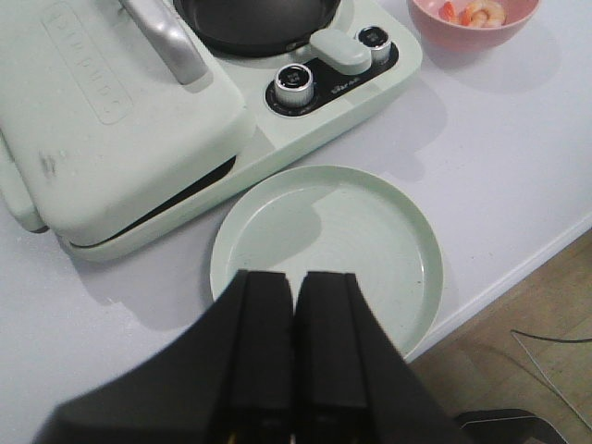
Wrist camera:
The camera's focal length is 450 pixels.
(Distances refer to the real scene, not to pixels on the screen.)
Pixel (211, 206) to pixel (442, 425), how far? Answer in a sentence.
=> The vector from pixel (211, 206) to pixel (442, 425) has a length of 32.3 centimeters.
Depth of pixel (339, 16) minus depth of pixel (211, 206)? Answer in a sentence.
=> Taking pixel (211, 206) as the reference, pixel (339, 16) is farther away by 6.9 centimeters.
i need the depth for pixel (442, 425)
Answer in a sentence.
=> The distance from the camera to pixel (442, 425) is 6.7 centimeters.
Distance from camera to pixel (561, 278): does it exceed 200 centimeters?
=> no
